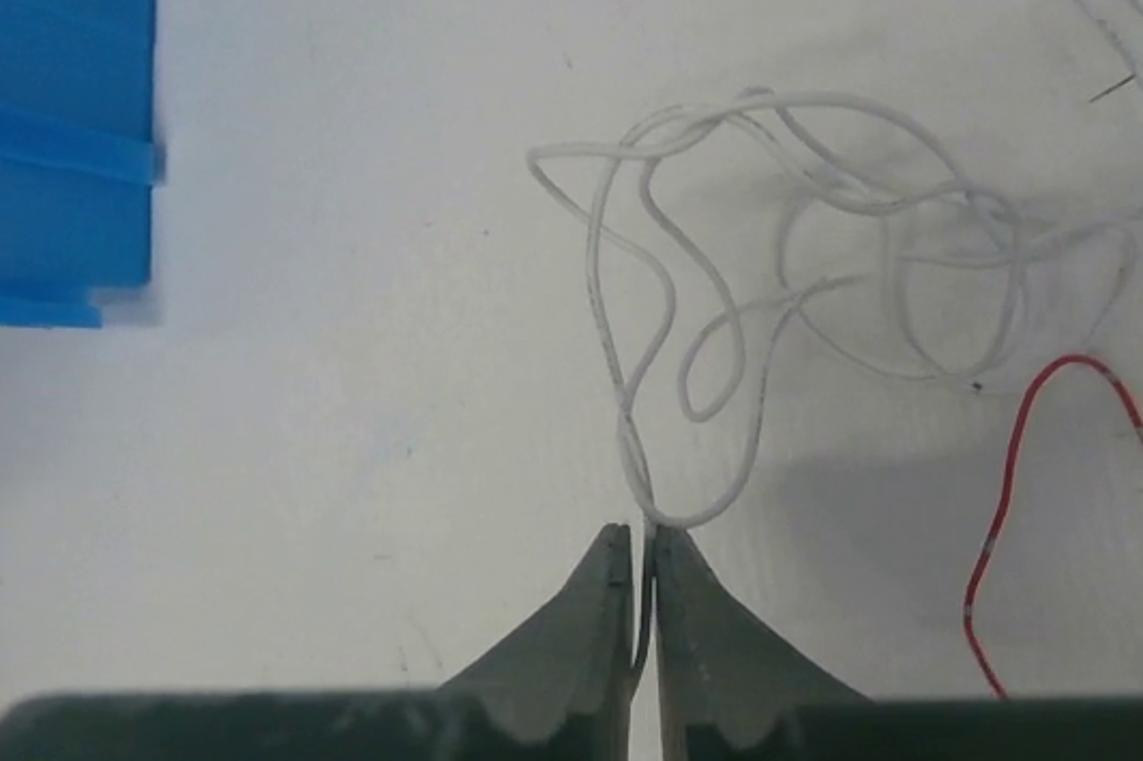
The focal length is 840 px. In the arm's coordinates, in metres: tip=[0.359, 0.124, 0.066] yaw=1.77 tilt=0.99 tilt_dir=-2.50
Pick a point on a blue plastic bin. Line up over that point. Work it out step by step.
Blue plastic bin: at (48, 110)
Spot straight below the gripper: (774, 513)
Gap right in the image: about -0.254 m
Gap up in the image: about 0.131 m
Image right, in the arm's axes = (cos(yaw), sin(yaw)) = (cos(1.77), sin(1.77)) = (-0.198, 0.980)
Image up, in the arm's axes = (-sin(yaw), cos(yaw)) = (-0.980, -0.198)
Move = gap right * image right + gap up * image up = -0.254 * (-0.198, 0.980) + 0.131 * (-0.980, -0.198) = (-0.078, -0.275) m
New position = tip + move = (0.359, 0.124) + (-0.078, -0.275) = (0.281, -0.151) m
Distance to move = sqrt((-0.078)^2 + (-0.275)^2) = 0.286 m
Lined up before moving (within 0.02 m)? 0.286 >= 0.02, so no
